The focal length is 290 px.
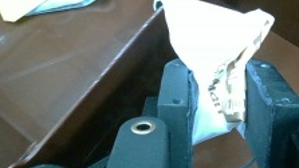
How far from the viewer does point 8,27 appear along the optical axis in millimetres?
171

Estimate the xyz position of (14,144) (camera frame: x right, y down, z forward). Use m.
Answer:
(-0.057, 0.026, 0.136)

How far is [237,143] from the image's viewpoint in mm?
139

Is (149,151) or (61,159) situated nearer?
(149,151)

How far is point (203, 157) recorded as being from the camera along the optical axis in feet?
0.46

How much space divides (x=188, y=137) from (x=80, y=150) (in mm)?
67

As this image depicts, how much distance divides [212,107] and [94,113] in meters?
0.05

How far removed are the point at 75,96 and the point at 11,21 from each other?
0.06 metres

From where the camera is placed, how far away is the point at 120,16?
0.17 m

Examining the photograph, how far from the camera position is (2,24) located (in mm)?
171

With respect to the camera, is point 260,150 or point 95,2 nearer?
point 260,150

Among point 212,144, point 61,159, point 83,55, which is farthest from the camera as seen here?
point 83,55

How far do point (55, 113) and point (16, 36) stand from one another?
5.0 cm

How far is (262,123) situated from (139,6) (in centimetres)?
11.1

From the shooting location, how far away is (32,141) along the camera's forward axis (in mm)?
150

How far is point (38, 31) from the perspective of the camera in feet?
0.55

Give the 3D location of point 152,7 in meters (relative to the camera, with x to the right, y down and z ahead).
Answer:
(0.002, -0.044, 0.165)

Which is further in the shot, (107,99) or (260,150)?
(107,99)

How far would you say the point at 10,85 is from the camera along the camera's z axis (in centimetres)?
16.1

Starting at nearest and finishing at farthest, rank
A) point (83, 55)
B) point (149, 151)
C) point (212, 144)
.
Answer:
point (149, 151), point (212, 144), point (83, 55)

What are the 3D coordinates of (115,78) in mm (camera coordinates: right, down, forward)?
(-12, -2, 114)

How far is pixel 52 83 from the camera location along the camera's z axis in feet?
0.52
